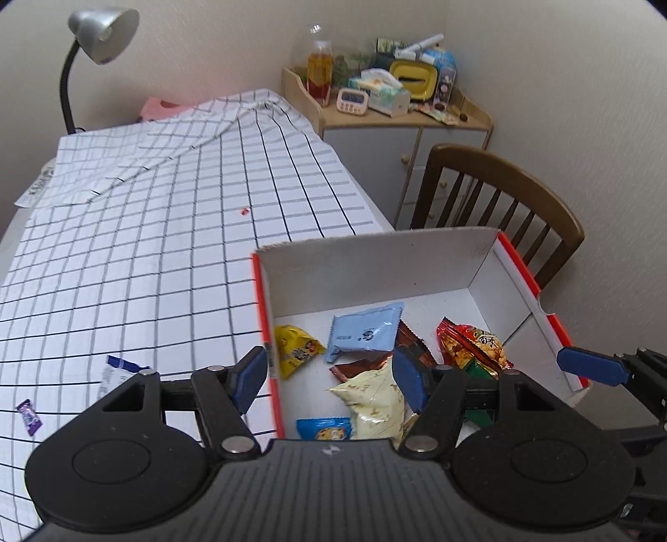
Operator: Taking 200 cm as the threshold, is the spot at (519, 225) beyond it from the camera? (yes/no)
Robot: No
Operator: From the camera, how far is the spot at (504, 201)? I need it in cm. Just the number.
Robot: 77.0
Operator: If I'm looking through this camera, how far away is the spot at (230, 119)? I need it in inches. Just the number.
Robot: 25.8
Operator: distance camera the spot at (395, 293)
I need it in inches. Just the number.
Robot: 14.8
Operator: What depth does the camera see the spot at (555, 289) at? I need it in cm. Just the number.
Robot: 78.8
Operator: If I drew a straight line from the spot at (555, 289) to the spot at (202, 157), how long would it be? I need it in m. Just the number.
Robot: 1.033
